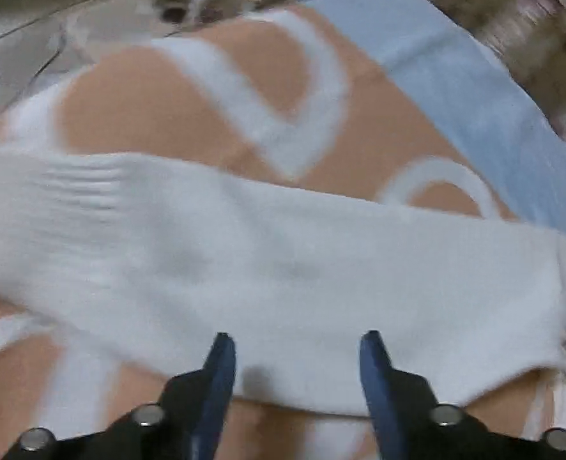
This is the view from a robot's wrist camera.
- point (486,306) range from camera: 21.2cm
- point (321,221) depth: 19.3cm
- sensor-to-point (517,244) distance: 24.1cm
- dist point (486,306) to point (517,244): 6.3cm
